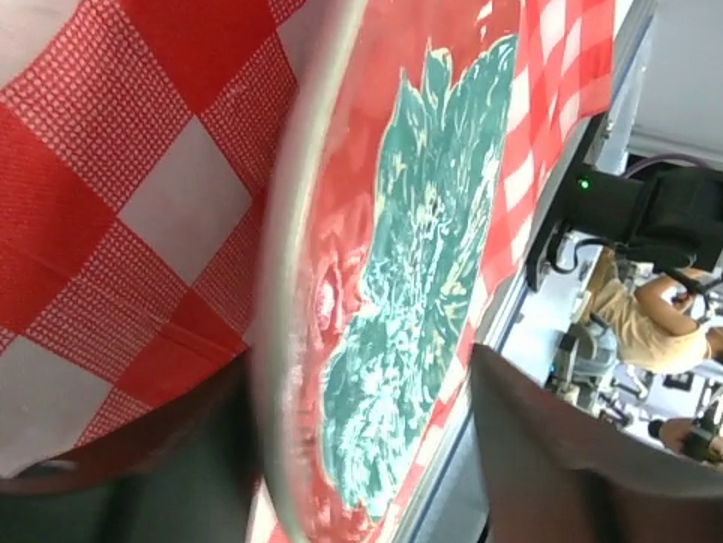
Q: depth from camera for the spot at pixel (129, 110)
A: The depth is 4.4 in.
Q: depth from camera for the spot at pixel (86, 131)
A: The depth is 4.1 in.
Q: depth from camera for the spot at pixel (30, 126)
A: The depth is 3.8 in.
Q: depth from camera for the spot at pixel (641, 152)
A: The depth is 35.2 in.
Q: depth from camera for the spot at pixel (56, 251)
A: The depth is 4.2 in.
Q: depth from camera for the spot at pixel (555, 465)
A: The depth is 3.0 in.
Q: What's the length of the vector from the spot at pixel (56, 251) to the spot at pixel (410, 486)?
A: Approximately 12.3 in.
